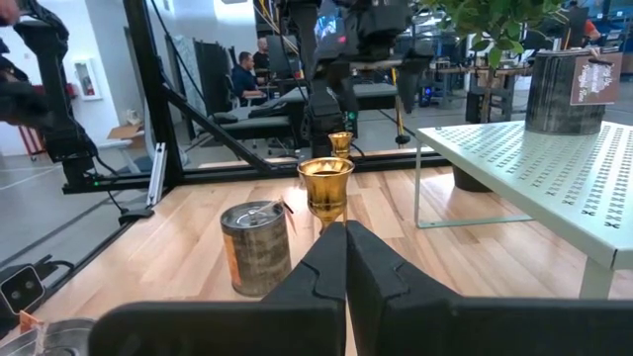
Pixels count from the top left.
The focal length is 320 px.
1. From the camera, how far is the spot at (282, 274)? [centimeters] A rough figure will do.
37
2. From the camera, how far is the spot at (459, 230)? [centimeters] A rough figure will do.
48
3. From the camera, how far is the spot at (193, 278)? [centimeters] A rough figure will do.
41
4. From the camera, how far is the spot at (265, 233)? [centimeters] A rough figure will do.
35
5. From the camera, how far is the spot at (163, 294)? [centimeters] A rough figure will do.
39
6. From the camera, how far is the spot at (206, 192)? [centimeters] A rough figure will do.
71
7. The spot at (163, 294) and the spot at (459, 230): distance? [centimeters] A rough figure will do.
41
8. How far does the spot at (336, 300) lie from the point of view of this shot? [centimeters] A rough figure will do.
6
